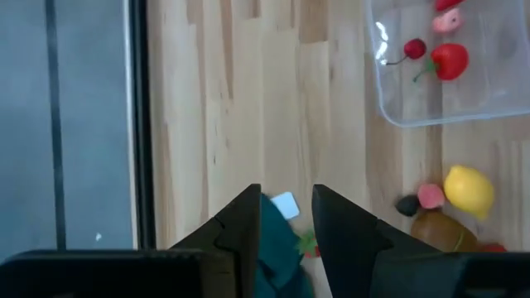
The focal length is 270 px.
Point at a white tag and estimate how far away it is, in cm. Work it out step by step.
Position in the image: (284, 202)
Opposite edges: (280, 194), (292, 217)
Span in the image = sqrt((292 - 280)^2 + (217 - 194)^2) = 26 px
Actual span ≈ 3.6 cm
Distance from the camera = focal length * actual span / span in the image = 270 * 3.6 / 26 = 37.4 cm
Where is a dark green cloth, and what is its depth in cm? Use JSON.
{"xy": [282, 281], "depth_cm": 37.2}
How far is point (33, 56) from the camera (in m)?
1.524
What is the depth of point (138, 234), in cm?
42.7
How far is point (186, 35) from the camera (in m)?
0.400
